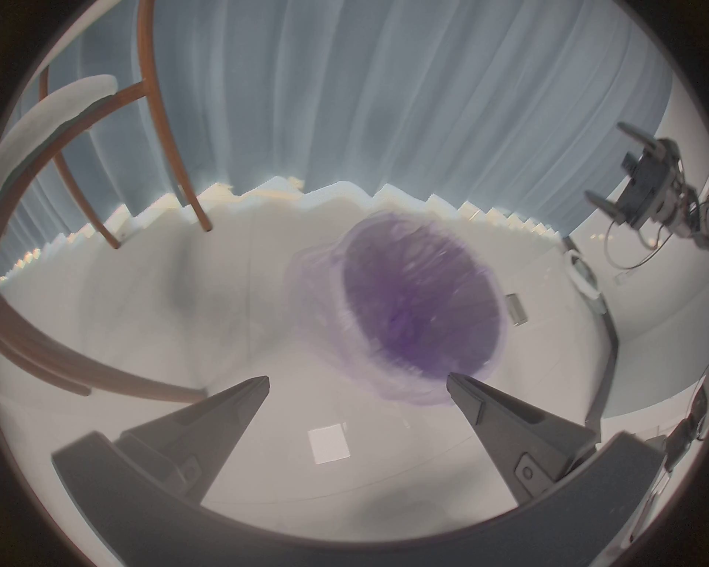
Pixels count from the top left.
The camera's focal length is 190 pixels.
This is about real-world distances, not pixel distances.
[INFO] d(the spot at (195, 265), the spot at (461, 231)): 90.4 cm
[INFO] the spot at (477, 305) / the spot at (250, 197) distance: 66.0 cm
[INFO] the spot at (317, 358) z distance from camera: 36.9 cm
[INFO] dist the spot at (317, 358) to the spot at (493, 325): 31.4 cm
